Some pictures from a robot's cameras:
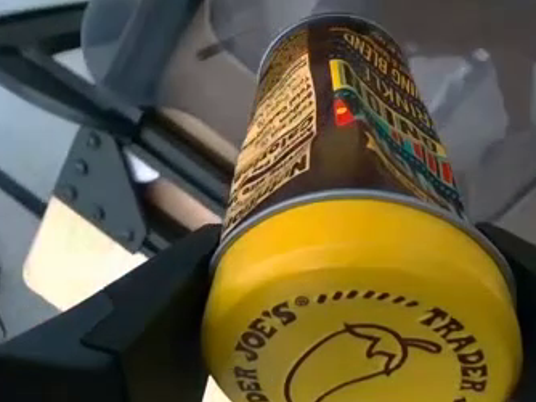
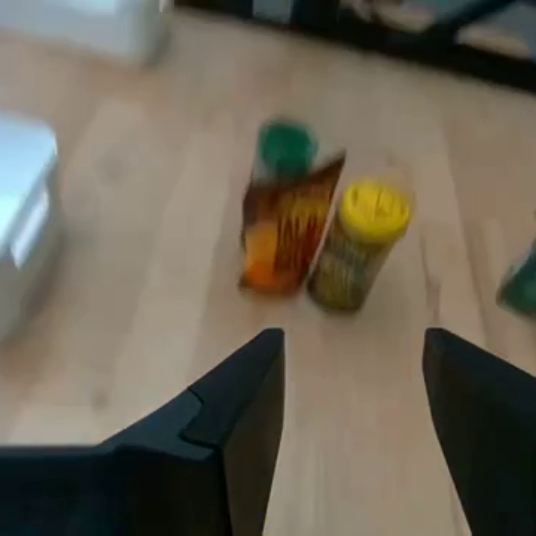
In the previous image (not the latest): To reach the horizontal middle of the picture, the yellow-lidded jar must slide left.
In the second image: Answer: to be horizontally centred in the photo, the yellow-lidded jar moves left.
